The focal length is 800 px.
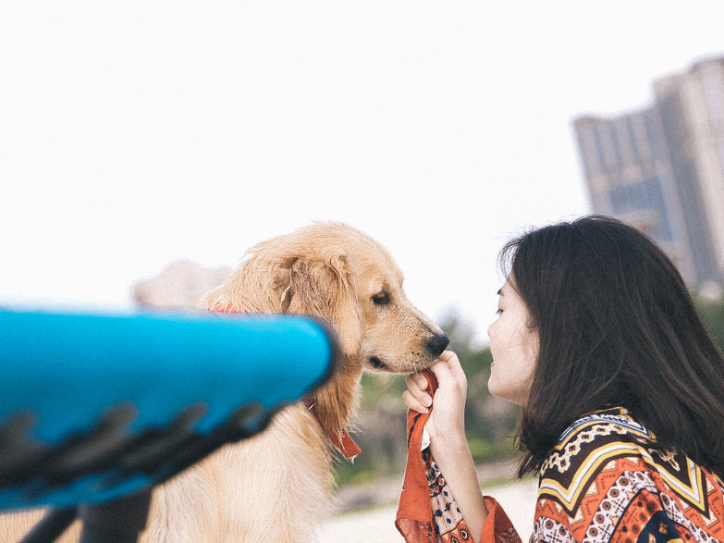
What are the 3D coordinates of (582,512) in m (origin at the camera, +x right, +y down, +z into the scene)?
(0.51, 0.56, 1.86)

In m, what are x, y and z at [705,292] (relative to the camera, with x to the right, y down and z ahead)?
(18.81, 1.19, 44.53)

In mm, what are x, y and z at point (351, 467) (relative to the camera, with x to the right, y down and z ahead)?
(-258, 4826, 19502)

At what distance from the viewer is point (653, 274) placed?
2.41 meters

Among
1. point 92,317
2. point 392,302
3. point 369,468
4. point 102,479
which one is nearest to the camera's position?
point 92,317

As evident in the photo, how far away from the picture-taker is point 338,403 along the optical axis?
9.19 ft

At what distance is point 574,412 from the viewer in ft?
7.33

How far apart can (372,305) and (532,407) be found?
2.76 ft

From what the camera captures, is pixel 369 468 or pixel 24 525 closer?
pixel 24 525

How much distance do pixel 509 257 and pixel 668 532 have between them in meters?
1.03

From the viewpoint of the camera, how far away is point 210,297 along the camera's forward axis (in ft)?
8.85

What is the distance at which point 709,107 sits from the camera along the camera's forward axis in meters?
64.7

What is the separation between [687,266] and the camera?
64085 mm

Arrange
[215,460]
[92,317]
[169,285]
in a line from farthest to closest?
[169,285] → [215,460] → [92,317]

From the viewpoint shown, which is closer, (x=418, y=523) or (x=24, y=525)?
(x=24, y=525)

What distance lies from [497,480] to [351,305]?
53.7 feet

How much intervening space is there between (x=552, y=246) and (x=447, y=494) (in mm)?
847

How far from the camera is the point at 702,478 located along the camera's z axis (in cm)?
203

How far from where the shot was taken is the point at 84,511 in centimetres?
65

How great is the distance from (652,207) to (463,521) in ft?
236

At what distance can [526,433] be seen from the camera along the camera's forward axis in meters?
2.47

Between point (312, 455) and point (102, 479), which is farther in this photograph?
point (312, 455)

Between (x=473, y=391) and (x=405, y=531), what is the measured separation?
73.1ft
